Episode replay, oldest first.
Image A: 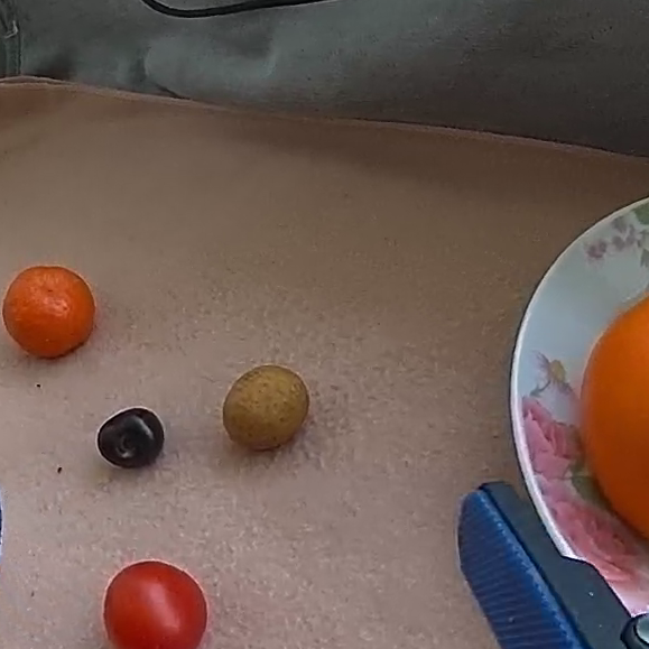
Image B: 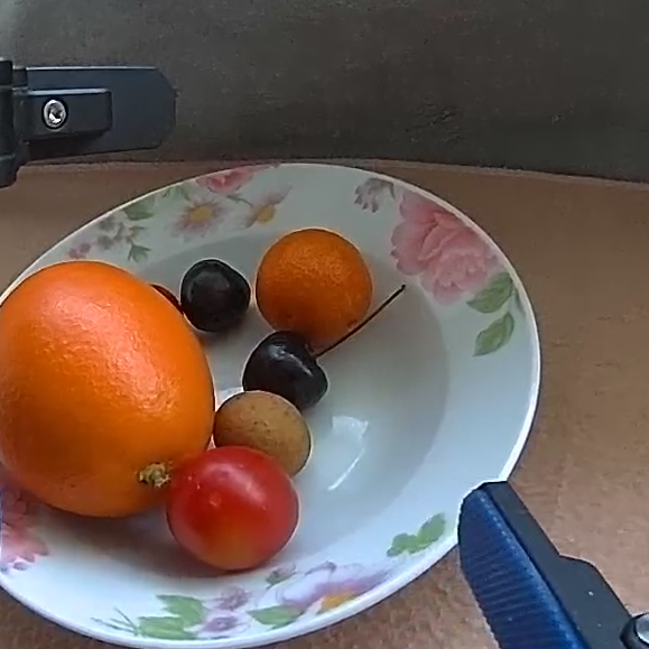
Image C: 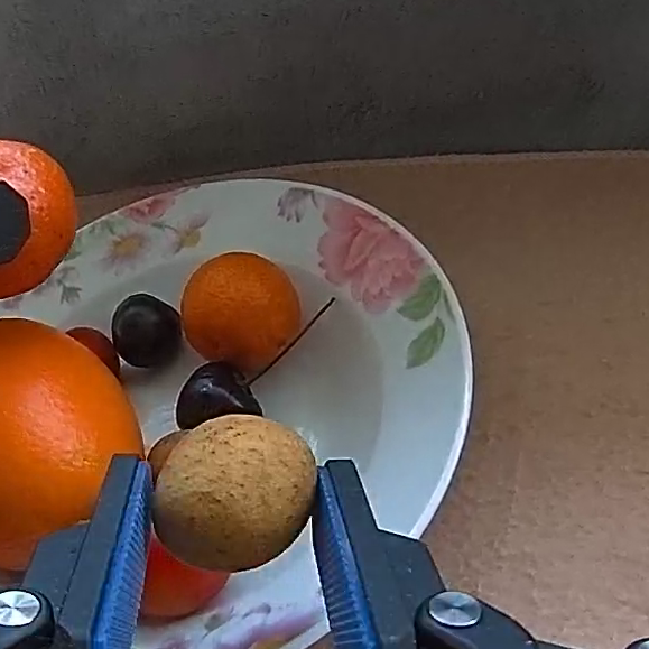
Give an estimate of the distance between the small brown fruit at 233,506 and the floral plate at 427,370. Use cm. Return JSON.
{"result_cm": 8.6}

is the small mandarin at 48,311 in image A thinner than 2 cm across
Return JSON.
{"result": false}

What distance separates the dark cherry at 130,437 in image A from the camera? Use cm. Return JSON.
{"result_cm": 24.1}

